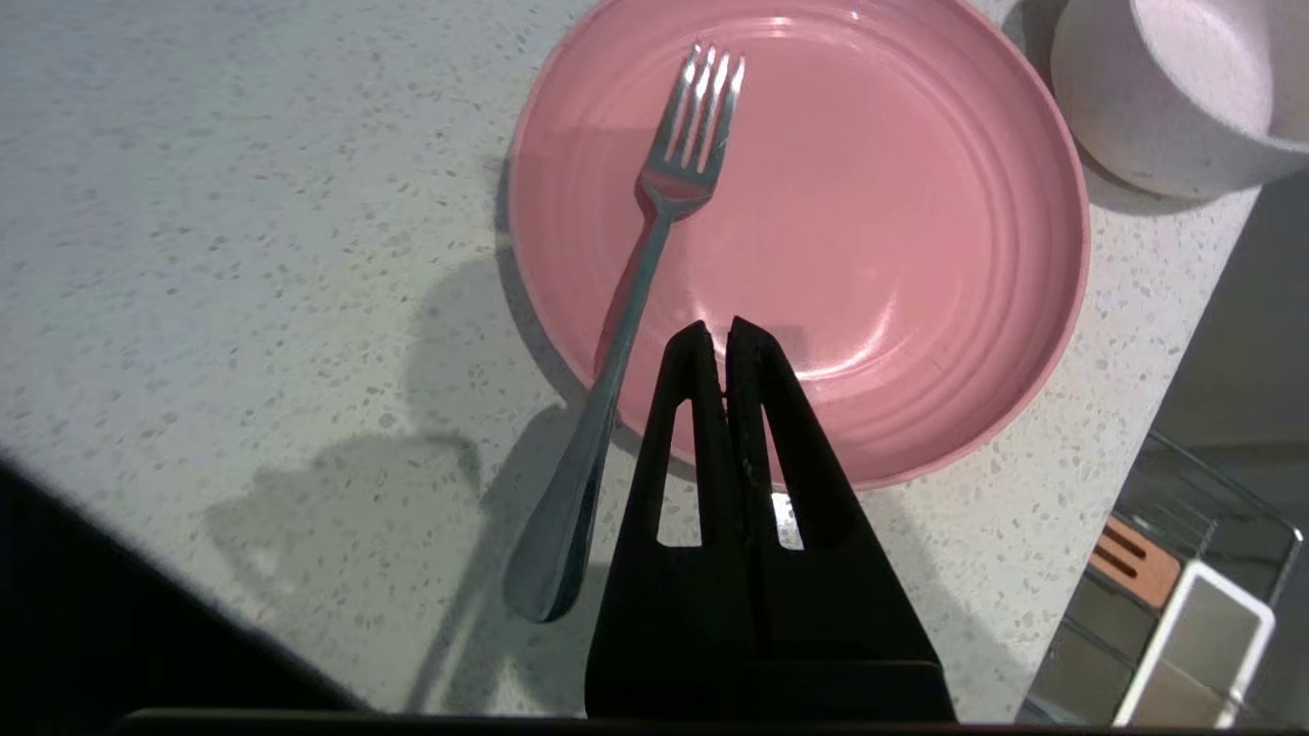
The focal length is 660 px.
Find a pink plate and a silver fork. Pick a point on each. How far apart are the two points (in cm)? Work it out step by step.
Pink plate: at (879, 204), depth ≈ 22.8 cm
Silver fork: at (639, 295), depth ≈ 20.0 cm
Offset in the image plane ≈ 9.0 cm
Depth offset = 22.8 - 20.0 = 2.8 cm
Distance = √(offset in the image plane² + depth offset²) = √(9.0² + 2.8²) = 9.4 cm
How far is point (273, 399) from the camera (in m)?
0.208
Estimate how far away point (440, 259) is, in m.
0.221
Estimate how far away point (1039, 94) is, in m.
0.217
